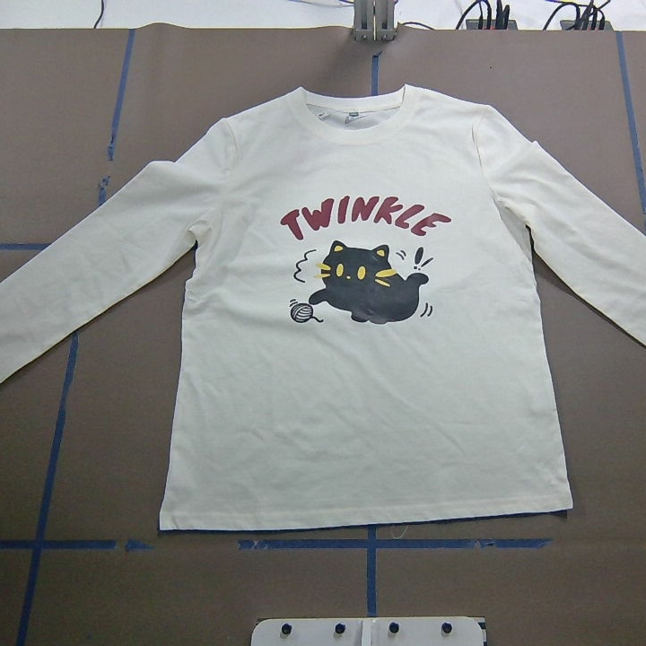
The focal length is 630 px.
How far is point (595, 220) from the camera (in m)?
0.921
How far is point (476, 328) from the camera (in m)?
0.856
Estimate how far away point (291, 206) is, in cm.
92.6
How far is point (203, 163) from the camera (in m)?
0.942
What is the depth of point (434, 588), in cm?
73.9
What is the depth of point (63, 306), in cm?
86.0
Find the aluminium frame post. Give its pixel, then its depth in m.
(374, 21), 0.990 m
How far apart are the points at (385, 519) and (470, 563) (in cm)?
11.4
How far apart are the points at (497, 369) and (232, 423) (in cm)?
35.3
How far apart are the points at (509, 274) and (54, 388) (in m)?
0.630
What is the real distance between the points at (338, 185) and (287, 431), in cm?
37.1
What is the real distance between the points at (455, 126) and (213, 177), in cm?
37.4
